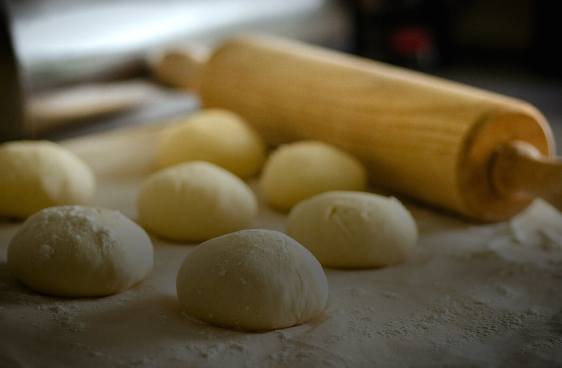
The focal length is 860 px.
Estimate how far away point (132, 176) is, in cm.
65.7
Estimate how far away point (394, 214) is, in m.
0.519
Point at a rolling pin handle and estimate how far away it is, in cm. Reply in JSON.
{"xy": [180, 66], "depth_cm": 76.6}
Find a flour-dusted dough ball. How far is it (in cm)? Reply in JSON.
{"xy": [252, 281], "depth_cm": 44.1}
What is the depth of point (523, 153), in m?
0.558
